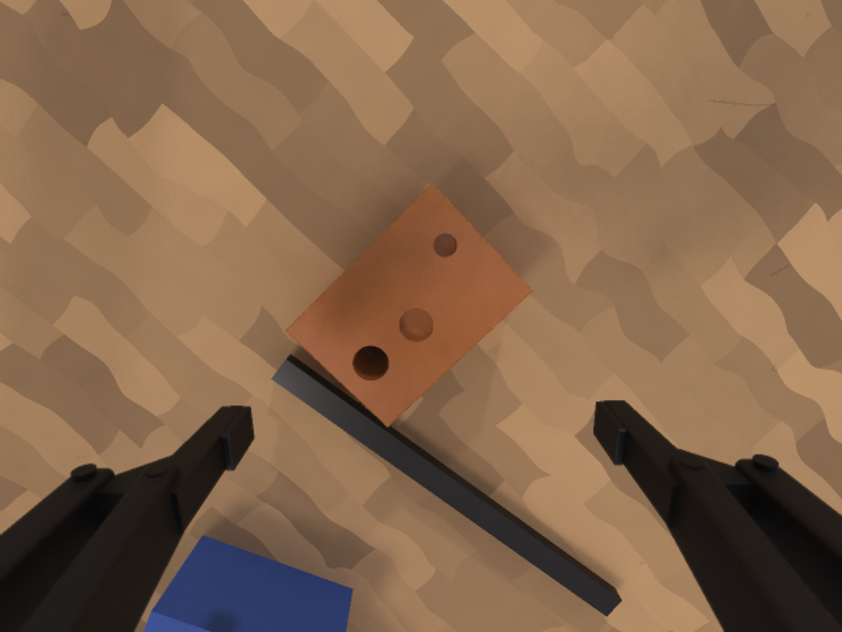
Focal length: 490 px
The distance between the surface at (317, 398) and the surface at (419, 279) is 7.1 centimetres.
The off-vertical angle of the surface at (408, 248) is 90 deg.
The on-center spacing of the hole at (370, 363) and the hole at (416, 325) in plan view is 2.2 centimetres.
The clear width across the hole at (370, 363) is 1.3 centimetres.
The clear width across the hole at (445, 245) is 0.8 centimetres.
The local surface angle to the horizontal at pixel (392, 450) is 0 deg.
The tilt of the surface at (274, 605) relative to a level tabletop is 90 deg.
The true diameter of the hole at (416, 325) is 1.3 centimetres.
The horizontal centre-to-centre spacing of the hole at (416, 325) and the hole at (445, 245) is 3.1 centimetres.
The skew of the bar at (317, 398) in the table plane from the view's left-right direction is 38 deg.
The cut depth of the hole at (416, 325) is 0.3 centimetres.
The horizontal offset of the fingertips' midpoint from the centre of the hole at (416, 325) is 1.8 centimetres.
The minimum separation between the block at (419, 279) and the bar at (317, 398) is 1.0 centimetres.
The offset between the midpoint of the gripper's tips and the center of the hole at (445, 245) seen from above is 4.7 centimetres.
